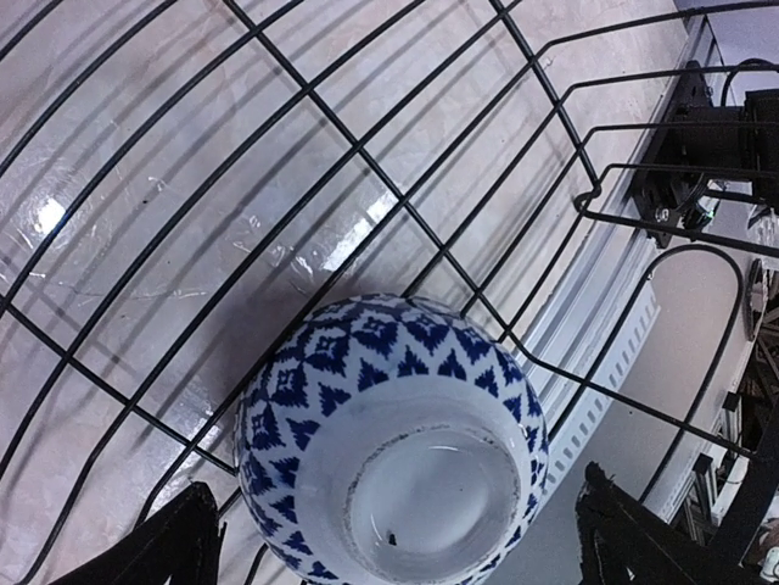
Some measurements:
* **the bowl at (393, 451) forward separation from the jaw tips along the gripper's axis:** 0.01 metres.
